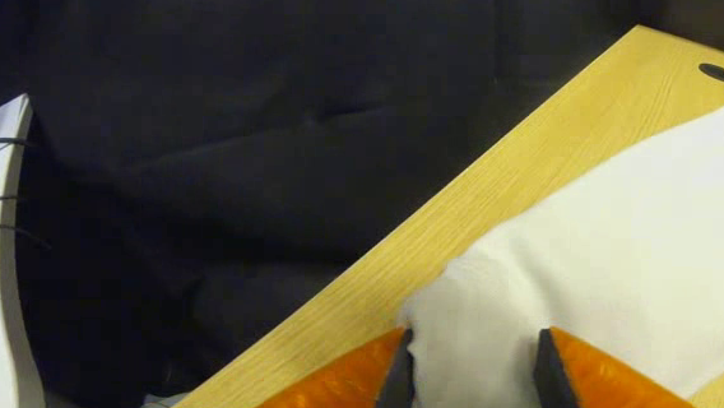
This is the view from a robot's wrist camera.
estimated depth of the point at (607, 378): 9 cm
estimated depth of the point at (324, 74): 50 cm
estimated depth of the point at (421, 145): 60 cm
estimated depth of the point at (578, 13): 47 cm
estimated depth of the point at (351, 60): 50 cm
estimated depth of the point at (302, 406): 10 cm
range the point at (578, 13) to the point at (351, 60): 34 cm
